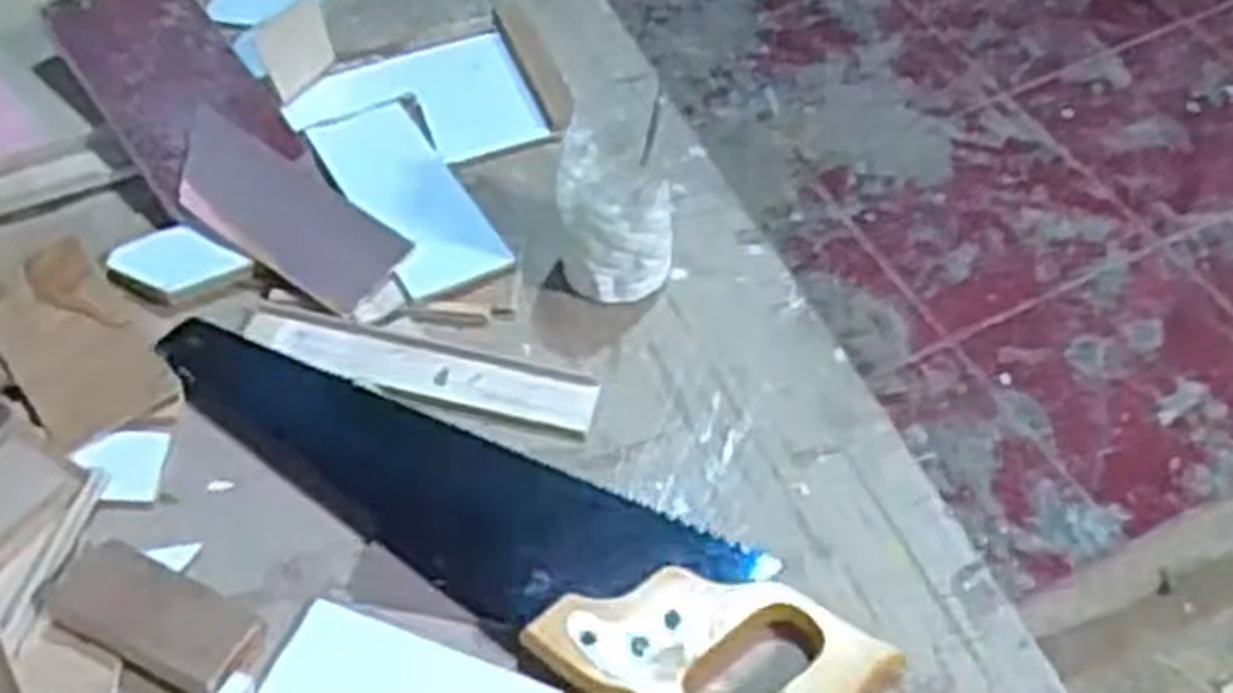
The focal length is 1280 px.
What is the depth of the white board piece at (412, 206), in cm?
78.5
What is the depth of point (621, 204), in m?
0.69
